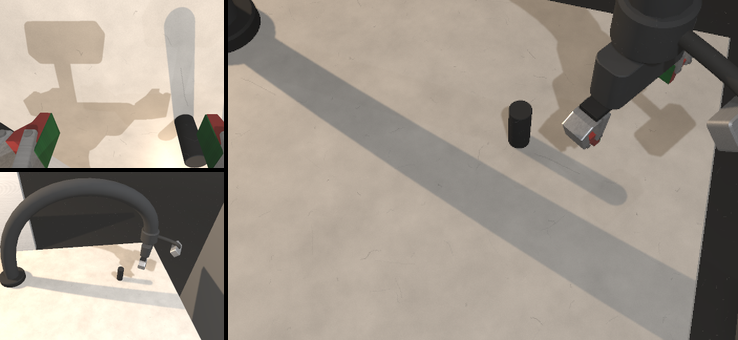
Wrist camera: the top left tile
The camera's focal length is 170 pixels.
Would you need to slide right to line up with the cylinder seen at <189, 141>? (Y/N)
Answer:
Y.
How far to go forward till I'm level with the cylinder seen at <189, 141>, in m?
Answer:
0.031
